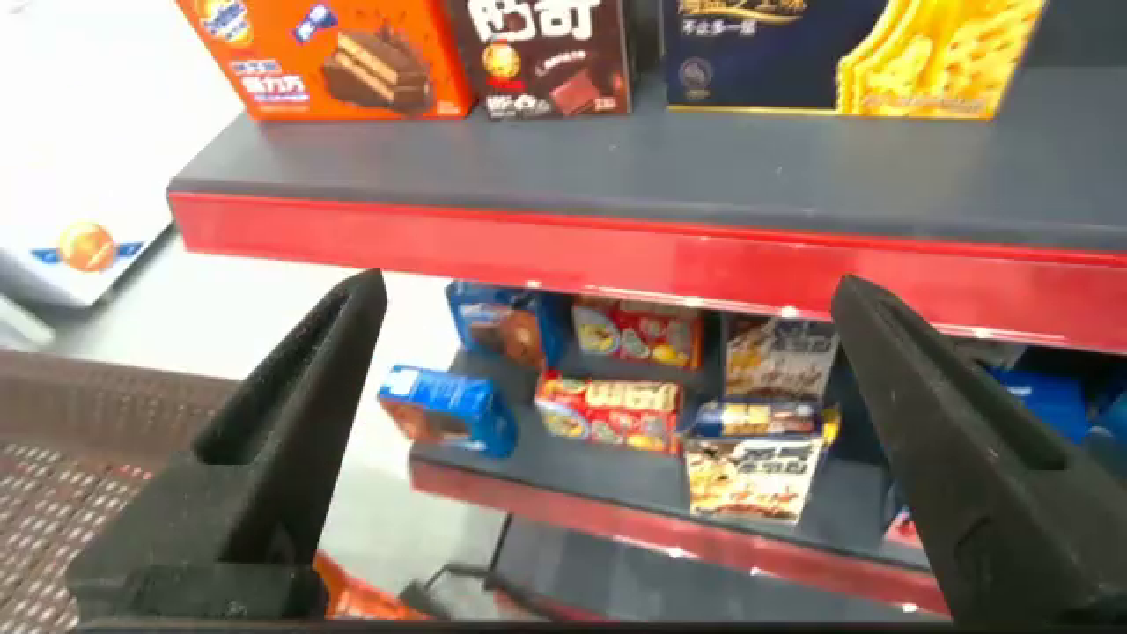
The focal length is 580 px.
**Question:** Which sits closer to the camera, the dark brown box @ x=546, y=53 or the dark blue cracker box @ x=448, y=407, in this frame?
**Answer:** the dark brown box

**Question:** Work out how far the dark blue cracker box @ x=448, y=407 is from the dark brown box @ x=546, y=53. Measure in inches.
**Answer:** 14.9 in

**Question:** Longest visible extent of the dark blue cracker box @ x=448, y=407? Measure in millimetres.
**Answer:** 149 mm

